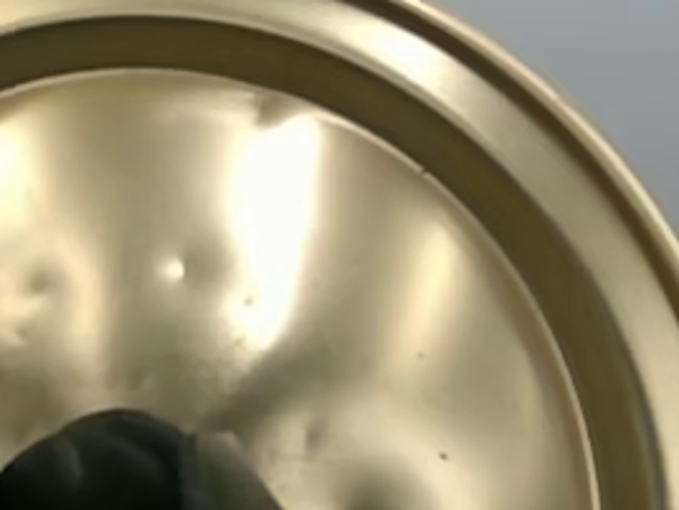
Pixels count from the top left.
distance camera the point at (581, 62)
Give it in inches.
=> 20.5 in, roughly.
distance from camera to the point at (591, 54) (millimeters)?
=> 521 mm or so.
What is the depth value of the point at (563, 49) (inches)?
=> About 20.4 in.
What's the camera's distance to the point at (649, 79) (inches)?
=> 20.7 in from the camera.
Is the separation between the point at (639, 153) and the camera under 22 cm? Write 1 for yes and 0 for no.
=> 0
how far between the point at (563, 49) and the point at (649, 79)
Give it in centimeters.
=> Roughly 4.7 cm in a straight line.
